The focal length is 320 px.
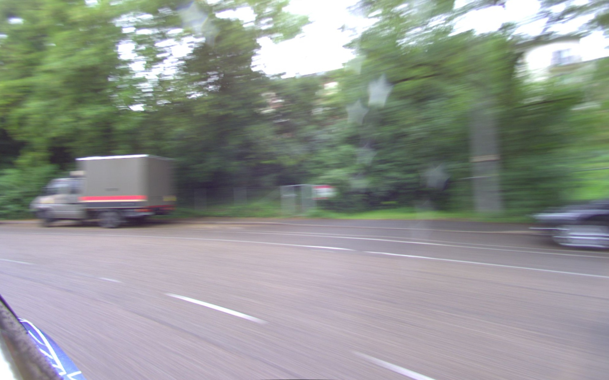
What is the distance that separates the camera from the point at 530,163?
10025mm

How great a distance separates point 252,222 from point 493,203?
9.72 meters

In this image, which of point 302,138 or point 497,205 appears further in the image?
point 302,138

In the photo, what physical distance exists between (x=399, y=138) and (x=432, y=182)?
5474mm

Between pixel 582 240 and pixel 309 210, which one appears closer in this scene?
pixel 582 240

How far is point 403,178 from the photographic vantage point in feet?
59.3

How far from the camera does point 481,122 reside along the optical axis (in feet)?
41.2

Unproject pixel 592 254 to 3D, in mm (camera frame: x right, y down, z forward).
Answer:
(5763, 1254, 6230)

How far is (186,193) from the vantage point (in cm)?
1870

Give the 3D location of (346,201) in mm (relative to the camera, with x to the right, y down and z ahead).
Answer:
(2440, 657, 16509)

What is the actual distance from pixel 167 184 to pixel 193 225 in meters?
2.20

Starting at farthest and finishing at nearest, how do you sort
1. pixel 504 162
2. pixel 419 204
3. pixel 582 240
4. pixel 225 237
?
1. pixel 419 204
2. pixel 504 162
3. pixel 225 237
4. pixel 582 240

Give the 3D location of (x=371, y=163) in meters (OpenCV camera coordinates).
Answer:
(4.51, -1.55, 19.83)

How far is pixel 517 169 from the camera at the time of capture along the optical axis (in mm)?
10692

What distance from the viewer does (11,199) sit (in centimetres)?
1875

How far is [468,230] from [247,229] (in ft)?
25.9

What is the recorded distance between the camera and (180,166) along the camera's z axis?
15.7 m

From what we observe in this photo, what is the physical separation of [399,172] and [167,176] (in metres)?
13.3

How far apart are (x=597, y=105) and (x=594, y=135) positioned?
7.85 ft

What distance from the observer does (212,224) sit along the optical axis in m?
14.6

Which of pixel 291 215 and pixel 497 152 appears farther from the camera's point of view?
pixel 291 215

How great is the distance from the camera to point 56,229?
14.0 m

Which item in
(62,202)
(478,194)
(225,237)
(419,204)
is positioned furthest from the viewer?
(419,204)
